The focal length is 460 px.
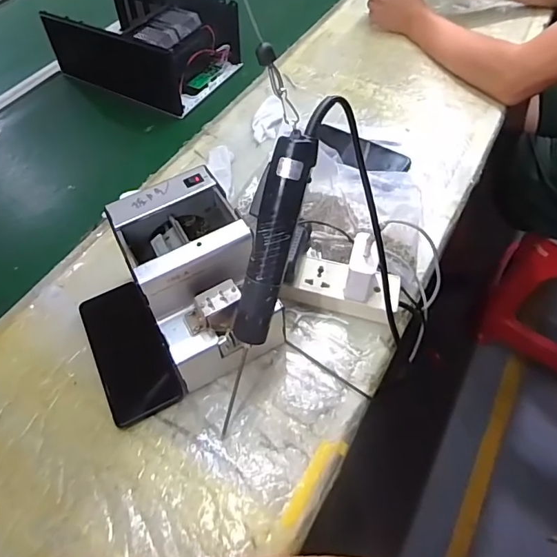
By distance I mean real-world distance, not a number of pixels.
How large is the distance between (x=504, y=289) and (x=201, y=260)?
1038mm

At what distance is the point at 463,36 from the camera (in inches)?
31.31

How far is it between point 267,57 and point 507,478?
1183 millimetres

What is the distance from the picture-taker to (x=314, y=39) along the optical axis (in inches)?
35.36

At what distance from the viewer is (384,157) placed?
733mm

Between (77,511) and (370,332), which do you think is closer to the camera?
(77,511)

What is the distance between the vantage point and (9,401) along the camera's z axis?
498 millimetres

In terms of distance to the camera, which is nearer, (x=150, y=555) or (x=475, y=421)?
(x=150, y=555)

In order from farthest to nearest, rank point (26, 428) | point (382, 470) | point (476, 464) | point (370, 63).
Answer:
point (476, 464), point (382, 470), point (370, 63), point (26, 428)

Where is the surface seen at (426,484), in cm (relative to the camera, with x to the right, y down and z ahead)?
(31.6, 44.2, 113.5)

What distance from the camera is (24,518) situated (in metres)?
0.441

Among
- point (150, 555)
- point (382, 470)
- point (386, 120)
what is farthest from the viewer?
point (382, 470)

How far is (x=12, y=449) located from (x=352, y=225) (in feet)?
1.571

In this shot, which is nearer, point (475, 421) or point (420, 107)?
point (420, 107)

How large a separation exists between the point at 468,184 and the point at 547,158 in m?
0.399

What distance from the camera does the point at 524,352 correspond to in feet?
4.219

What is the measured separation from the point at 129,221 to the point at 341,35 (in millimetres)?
690

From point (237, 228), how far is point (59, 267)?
0.973 ft

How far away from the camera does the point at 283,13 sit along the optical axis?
150.6 cm

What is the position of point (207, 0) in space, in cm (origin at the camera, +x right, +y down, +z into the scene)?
(-13.4, -52.7, 79.1)

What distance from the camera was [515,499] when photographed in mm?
1174

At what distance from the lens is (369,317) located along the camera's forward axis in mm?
551

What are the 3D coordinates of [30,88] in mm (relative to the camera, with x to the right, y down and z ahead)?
(-517, -397, 855)
